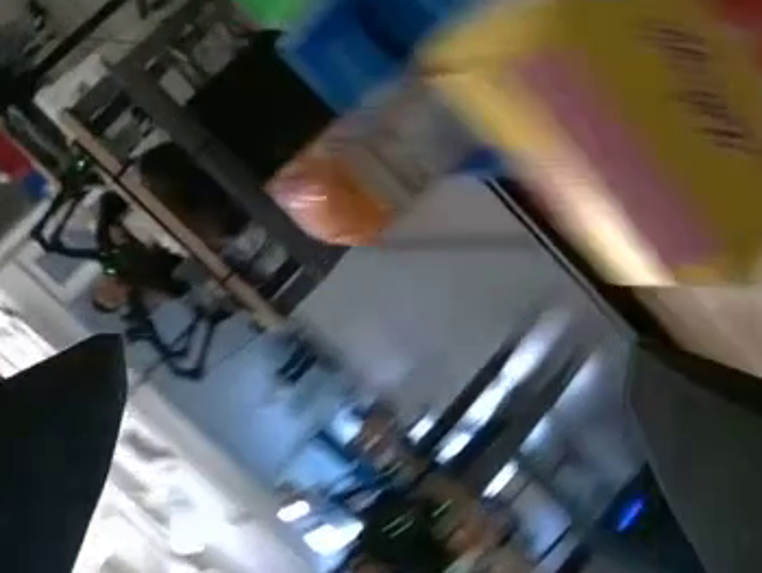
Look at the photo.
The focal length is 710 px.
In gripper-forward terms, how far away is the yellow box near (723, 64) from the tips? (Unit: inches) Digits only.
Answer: 1.7
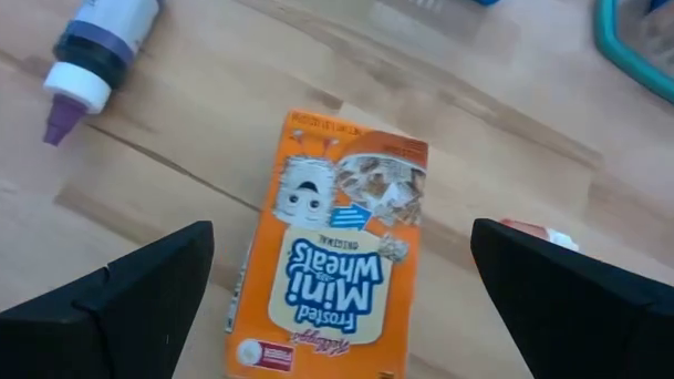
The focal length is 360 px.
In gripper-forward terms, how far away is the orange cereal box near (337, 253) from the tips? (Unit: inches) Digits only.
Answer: 1.7
